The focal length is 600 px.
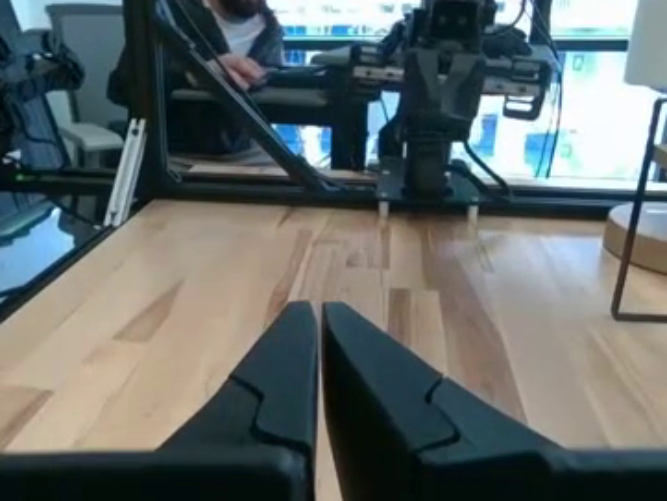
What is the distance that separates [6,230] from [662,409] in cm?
304.7

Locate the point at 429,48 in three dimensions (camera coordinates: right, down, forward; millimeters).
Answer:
(88, -188, 562)

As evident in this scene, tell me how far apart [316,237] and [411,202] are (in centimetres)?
14.7

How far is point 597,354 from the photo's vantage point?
0.471 meters

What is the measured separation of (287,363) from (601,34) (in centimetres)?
354.9

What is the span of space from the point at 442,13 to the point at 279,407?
552 mm

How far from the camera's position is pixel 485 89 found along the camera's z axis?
57.7cm

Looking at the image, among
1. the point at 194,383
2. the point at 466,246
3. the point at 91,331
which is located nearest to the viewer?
the point at 194,383

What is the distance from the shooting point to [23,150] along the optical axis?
0.824 m

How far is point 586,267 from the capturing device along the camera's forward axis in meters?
0.619

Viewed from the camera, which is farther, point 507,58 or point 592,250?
point 592,250

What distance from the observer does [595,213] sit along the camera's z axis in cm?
75.5

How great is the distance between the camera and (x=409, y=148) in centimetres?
75.6

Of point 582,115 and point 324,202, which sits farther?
point 582,115

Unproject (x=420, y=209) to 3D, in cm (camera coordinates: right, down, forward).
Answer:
(10.6, -5.1, 75.9)

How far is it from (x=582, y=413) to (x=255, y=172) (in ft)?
1.786

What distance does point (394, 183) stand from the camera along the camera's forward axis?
78.9cm

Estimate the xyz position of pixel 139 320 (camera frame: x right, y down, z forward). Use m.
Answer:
(-0.161, 0.058, 0.486)

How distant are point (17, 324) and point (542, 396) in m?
0.400

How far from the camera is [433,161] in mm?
752

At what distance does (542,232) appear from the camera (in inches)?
27.71

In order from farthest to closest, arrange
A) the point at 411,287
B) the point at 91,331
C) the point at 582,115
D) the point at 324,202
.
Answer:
the point at 582,115 → the point at 324,202 → the point at 411,287 → the point at 91,331

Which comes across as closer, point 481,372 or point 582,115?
point 481,372
